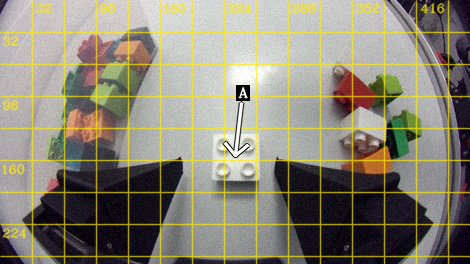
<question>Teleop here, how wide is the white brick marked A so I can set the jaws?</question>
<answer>Roughly 3.1 cm.</answer>
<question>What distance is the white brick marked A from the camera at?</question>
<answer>Roughly 10.6 cm.</answer>
